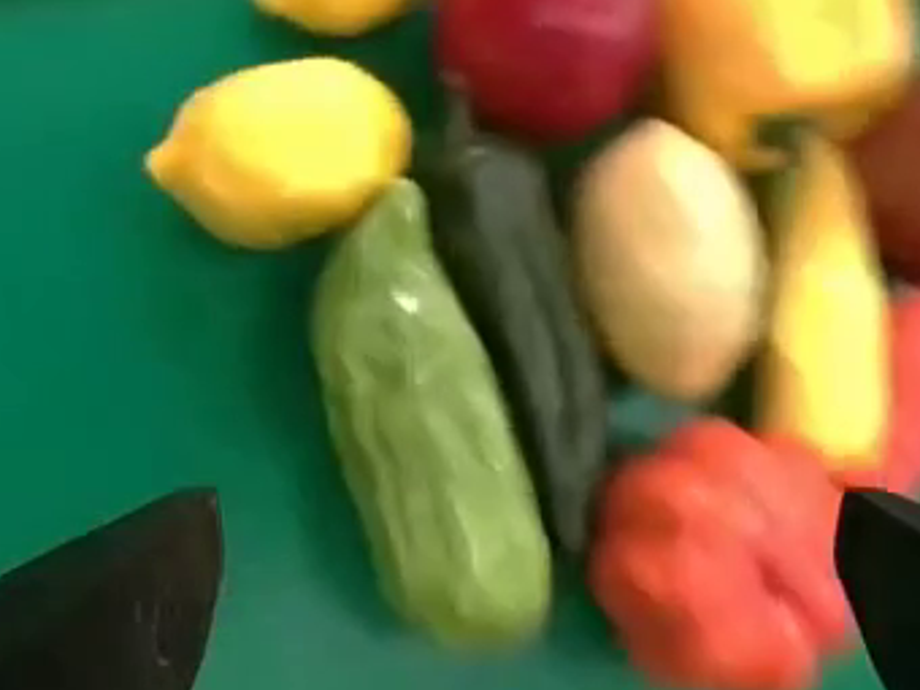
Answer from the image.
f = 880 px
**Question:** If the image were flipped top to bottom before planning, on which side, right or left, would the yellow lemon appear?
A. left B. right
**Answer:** A

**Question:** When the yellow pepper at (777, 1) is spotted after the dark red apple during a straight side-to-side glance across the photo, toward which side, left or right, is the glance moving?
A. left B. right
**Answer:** B

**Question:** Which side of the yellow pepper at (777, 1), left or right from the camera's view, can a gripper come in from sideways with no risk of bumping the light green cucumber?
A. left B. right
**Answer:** B

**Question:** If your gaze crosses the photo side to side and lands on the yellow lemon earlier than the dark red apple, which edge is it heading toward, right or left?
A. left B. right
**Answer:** B

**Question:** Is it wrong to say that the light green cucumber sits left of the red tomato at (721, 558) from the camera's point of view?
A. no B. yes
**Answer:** A

